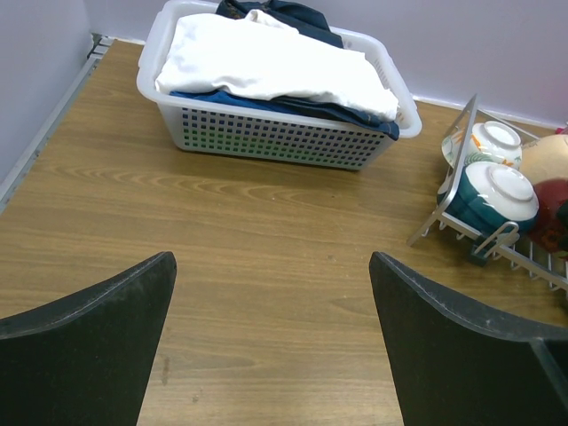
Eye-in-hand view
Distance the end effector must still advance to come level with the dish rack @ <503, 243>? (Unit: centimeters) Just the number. 14.7
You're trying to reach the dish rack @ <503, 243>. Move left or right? right
